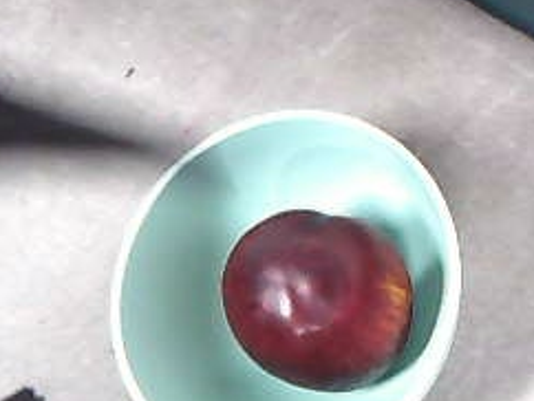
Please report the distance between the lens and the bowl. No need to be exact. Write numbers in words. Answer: Fourteen inches.
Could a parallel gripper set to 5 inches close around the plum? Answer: Yes.
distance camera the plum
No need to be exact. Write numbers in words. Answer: Twelve inches.
